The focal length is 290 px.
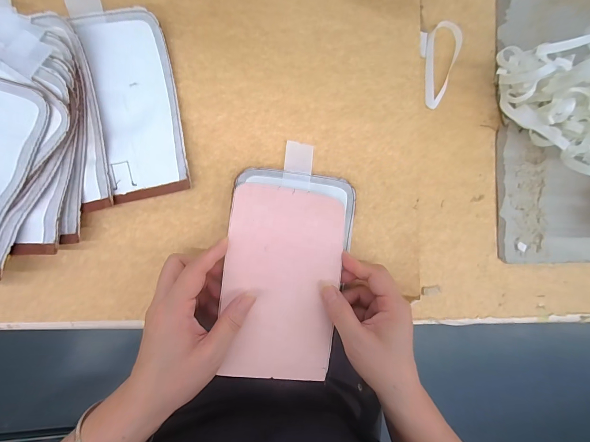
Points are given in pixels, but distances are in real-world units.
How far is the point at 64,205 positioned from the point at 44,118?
0.078 meters

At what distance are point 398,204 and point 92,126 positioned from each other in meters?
0.328

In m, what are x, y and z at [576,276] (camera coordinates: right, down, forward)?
(0.361, 0.072, 0.368)

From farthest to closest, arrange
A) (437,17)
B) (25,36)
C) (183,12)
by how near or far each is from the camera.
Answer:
(437,17)
(183,12)
(25,36)

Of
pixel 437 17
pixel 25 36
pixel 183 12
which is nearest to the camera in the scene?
pixel 25 36

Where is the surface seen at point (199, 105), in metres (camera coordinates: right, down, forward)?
(-0.100, -0.122, 0.301)

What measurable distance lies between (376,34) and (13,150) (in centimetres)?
37.9

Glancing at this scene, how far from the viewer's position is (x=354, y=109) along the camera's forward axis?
0.328 meters

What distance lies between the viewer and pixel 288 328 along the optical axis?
271mm

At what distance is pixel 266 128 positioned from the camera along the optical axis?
31.2 centimetres

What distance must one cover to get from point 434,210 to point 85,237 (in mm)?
377

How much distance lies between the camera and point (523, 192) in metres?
0.363

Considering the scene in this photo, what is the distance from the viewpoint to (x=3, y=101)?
250 mm

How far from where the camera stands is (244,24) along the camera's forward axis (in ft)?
1.021

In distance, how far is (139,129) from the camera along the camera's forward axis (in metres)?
0.283

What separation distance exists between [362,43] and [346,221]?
0.206m

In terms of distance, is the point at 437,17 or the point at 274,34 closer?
the point at 274,34

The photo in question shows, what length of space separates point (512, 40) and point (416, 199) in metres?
0.243

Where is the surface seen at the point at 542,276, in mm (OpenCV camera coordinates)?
(316, 71, 366)

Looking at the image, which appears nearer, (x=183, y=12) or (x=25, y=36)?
(x=25, y=36)

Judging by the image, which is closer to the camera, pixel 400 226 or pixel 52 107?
pixel 52 107

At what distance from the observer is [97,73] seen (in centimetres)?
27.7

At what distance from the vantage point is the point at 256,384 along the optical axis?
33.2 cm
